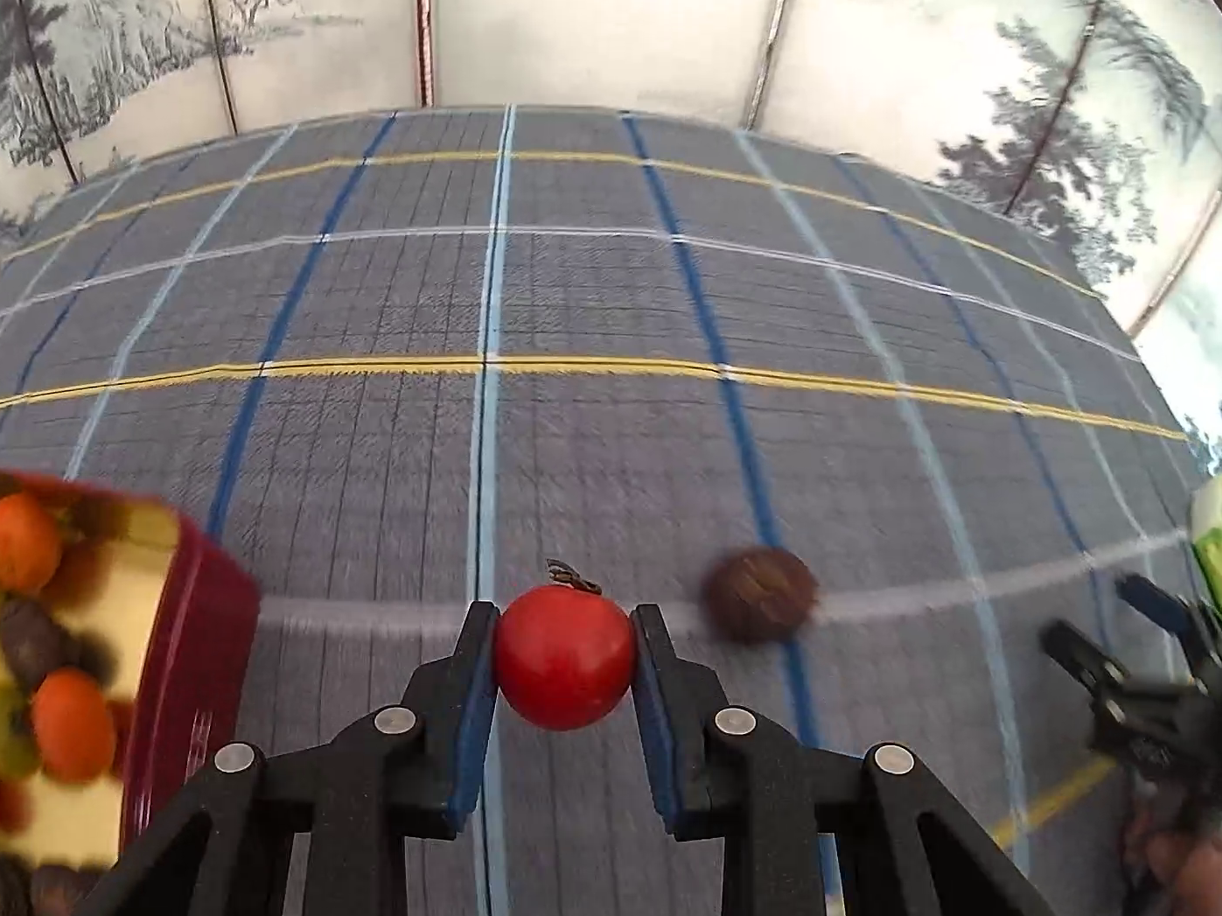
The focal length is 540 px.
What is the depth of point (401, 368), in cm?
21.5
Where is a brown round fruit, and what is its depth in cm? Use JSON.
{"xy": [760, 604], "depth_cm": 14.8}
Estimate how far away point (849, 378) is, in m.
0.235
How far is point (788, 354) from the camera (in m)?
0.238
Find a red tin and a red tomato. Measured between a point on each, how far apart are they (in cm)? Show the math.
Red tin: pixel (201, 657), depth ≈ 12.0 cm
Red tomato: pixel (563, 657), depth ≈ 9.4 cm
Difference across the image ≈ 10.3 cm
Depth difference = 12.0 - 9.4 = 2.6 cm
Straight-line distance = sqrt(difference across the image^2 + depth difference^2) = sqrt(10.3^2 + 2.6^2) = 10.6 cm
